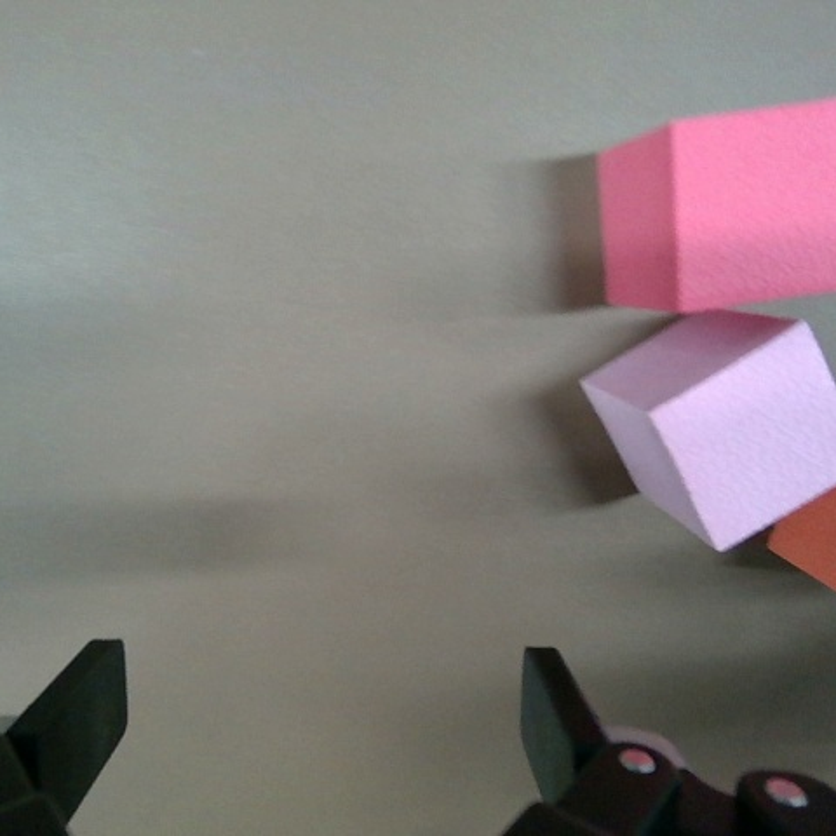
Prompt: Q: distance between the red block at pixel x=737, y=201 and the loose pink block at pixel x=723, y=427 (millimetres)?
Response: Approx. 73 millimetres.

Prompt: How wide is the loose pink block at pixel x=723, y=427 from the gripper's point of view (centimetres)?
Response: Approx. 8.3 centimetres.

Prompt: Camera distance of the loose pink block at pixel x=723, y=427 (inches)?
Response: Approx. 8.9 inches.

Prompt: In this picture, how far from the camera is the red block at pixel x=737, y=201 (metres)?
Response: Approx. 0.211 metres.

